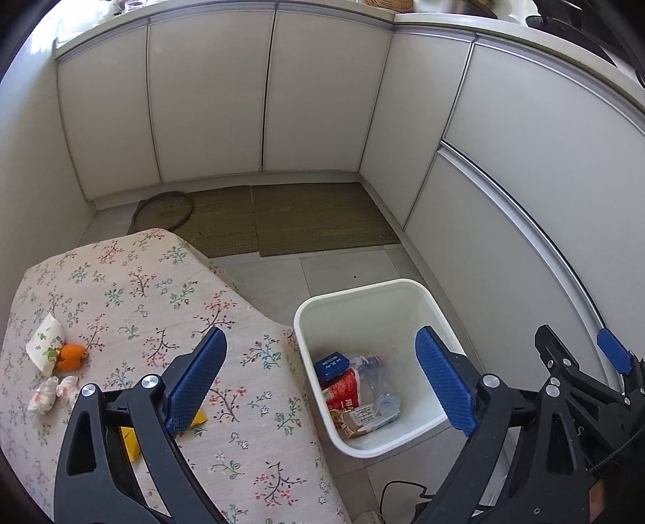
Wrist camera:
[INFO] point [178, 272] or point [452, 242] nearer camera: Point [178, 272].
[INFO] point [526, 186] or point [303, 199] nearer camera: Point [526, 186].
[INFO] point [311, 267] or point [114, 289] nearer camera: Point [114, 289].
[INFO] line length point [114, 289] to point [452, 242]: 0.71 m.
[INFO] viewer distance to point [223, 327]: 0.29 m.
